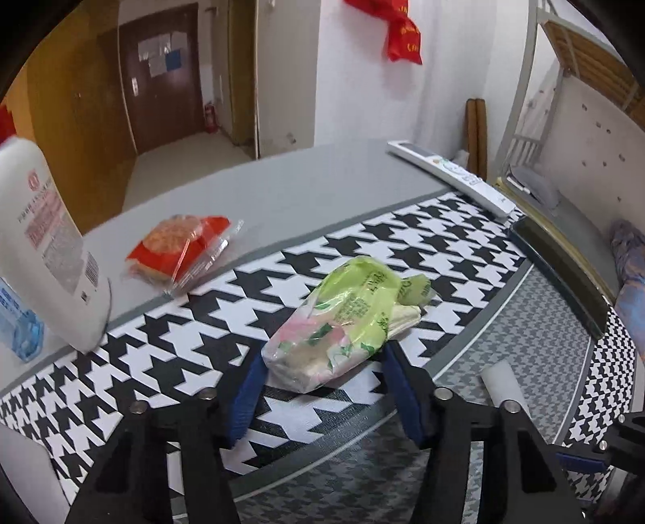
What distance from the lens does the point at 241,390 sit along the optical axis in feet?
0.262

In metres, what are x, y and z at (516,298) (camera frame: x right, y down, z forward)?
(0.153, 0.014, 0.154)

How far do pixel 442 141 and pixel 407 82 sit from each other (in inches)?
26.80

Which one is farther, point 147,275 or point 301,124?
point 301,124

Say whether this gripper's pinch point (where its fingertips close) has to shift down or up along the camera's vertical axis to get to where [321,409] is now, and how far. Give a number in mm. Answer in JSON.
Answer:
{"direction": "down", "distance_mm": 27}

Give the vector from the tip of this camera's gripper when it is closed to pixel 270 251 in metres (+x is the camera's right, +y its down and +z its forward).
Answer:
(-0.038, -0.055, 0.040)

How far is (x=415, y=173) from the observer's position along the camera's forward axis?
27.0 centimetres

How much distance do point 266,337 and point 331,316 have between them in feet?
0.151

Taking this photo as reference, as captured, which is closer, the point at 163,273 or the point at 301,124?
the point at 163,273

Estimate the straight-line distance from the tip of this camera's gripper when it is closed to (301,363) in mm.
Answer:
36

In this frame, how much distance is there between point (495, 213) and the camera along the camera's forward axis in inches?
8.74

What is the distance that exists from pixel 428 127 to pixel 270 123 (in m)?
1.070

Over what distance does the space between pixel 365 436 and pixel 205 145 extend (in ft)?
10.022

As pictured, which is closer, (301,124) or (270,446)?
(270,446)

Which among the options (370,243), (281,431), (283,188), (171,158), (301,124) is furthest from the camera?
(171,158)

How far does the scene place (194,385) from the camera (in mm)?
108

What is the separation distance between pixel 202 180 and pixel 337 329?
23.5 centimetres

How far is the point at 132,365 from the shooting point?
4.26 inches

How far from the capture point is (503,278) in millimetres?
167

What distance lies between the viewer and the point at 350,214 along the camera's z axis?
0.204 meters

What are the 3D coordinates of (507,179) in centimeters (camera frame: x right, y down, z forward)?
(97.1, -53.5, 97.5)

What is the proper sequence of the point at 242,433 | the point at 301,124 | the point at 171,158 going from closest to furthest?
the point at 242,433, the point at 301,124, the point at 171,158

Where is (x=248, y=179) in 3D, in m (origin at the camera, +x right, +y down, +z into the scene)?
(-0.080, -0.107, 0.238)

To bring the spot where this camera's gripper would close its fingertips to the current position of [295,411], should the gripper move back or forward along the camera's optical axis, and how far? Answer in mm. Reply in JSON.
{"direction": "back", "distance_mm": 25}

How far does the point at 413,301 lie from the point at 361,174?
0.183 meters

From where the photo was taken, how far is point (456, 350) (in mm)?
128

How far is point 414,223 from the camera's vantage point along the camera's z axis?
201mm
